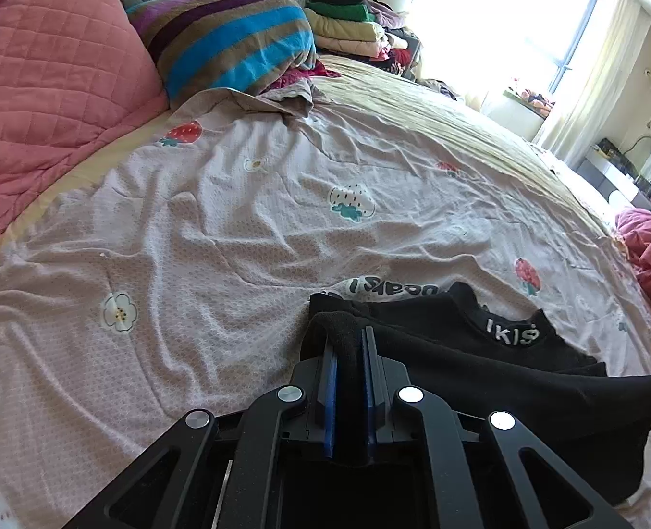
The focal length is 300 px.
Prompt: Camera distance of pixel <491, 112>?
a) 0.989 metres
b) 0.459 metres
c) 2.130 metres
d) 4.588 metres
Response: c

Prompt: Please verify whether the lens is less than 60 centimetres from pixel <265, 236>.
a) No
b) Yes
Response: b

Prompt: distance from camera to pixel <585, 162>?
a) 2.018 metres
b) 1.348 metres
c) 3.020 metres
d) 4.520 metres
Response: a

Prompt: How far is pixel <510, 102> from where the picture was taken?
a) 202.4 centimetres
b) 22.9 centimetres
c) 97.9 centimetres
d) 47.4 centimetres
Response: a

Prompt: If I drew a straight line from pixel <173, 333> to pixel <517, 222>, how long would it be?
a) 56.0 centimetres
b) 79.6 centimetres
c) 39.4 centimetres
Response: a

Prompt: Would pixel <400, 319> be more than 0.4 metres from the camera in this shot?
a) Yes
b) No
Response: b

